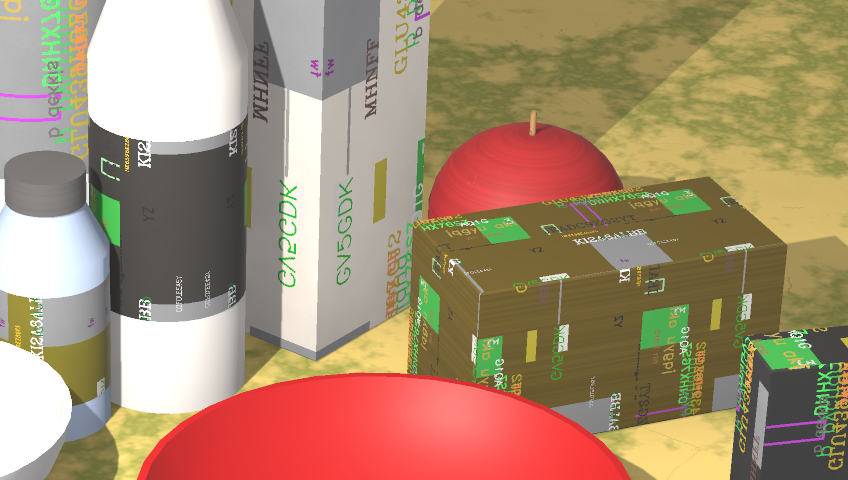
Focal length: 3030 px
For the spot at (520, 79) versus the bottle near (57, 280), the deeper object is the spot at (520, 79).
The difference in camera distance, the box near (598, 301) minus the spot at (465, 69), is -34.0 cm.
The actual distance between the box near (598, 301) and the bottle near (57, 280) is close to 20.1 cm.
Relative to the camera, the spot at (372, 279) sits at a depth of 122.1 cm.
